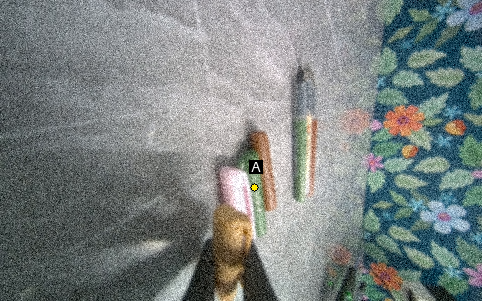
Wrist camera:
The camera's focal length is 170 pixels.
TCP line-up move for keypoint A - right: 0.6 in; up: 0.8 in
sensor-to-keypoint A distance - 4.3 in
